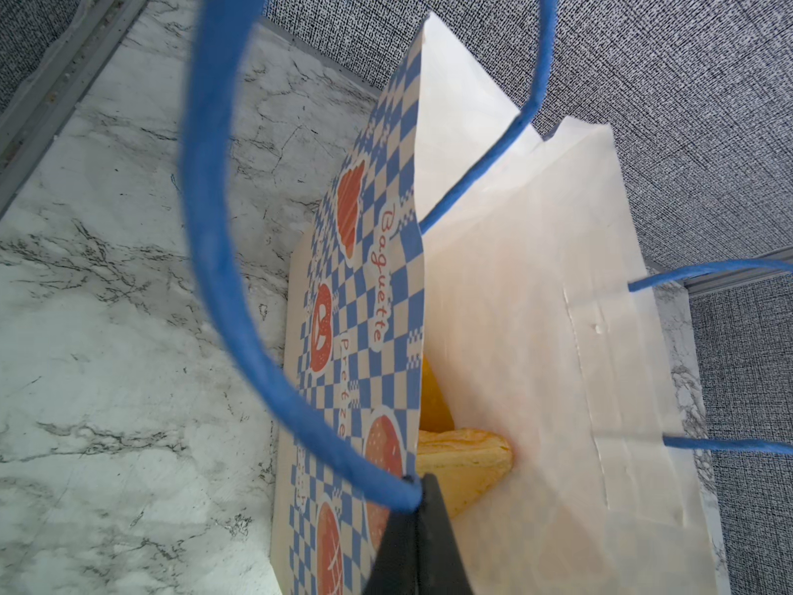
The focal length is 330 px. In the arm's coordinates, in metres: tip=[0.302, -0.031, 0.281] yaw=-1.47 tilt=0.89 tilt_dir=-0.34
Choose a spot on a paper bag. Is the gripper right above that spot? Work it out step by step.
Paper bag: pixel (549, 345)
Going straight down, the gripper lands at: (406, 495)
Gap right in the picture ≈ 0.119 m
Gap up in the picture ≈ 0.058 m
Picture right, in the arm's axes = (cos(yaw), sin(yaw)) = (cos(-1.47), sin(-1.47)) = (0.101, -0.995)
Picture up, in the arm's axes = (-sin(yaw), cos(yaw)) = (0.995, 0.101)
Move = gap right × picture right + gap up × picture up = 0.119 × (0.101, -0.995) + 0.058 × (0.995, 0.101) = (0.070, -0.113) m
Target = tip + move = (0.302, -0.031) + (0.070, -0.113) = (0.372, -0.144) m
Distance to move = √(0.070² + (-0.113)²) = 0.133 m
Lined up (within 0.02 m)? 0.133 ≥ 0.02, so no
